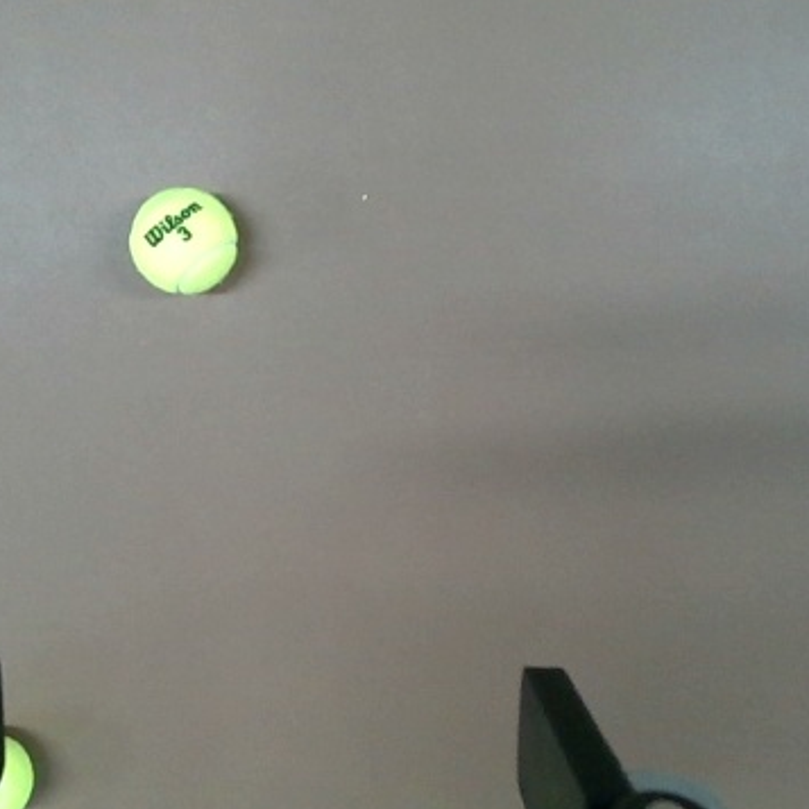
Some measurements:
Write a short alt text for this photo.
A robot gripper's view of a plain grey surface with a yellow-green tennis ball at the upper left and part of another at the lower left edge.
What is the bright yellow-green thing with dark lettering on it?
It is a Wilson tennis ball.
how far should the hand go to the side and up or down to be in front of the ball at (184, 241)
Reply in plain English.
7.3 cm to the left and 11.7 cm up in the gripper's own frame.
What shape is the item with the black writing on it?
Round, like a sphere
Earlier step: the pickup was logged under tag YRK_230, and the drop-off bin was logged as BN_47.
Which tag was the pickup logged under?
YRK_230
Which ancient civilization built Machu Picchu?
The Inca
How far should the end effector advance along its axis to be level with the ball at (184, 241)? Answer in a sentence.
It's 39.4 cm.
